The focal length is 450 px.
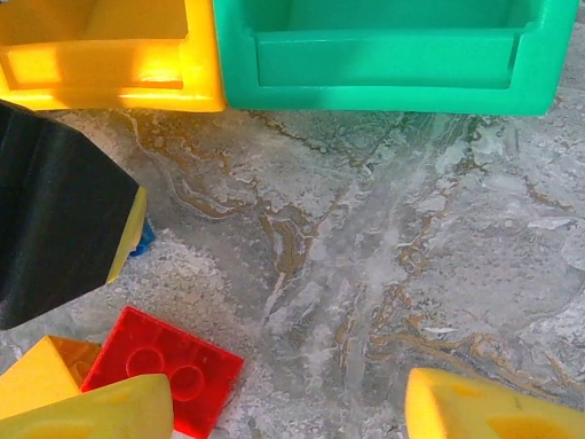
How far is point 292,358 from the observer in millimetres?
170

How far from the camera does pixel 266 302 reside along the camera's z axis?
0.180 metres

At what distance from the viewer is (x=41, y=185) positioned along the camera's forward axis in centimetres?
11.6

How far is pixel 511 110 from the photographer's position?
15.9 centimetres

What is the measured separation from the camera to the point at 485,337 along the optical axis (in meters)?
0.159

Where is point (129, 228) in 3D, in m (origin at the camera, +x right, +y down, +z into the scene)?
(-0.054, 0.003, 0.149)

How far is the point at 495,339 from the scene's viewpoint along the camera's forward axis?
0.519 feet

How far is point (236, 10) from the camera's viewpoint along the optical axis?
162 mm

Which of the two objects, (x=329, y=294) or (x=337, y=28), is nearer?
(x=329, y=294)

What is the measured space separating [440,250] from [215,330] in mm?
94

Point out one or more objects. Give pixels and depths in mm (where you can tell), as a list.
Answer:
- red brick (161, 366)
- marbled table (432, 235): 176 mm

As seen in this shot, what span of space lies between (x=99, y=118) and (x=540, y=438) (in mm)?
234

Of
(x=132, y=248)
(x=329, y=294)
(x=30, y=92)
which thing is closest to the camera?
(x=132, y=248)

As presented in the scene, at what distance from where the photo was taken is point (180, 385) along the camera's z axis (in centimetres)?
15.7

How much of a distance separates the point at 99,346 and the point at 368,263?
0.384ft

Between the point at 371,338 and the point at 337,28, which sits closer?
the point at 371,338

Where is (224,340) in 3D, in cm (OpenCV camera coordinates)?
(-2.7, 4.9, 17.8)

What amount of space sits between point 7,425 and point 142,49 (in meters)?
0.154
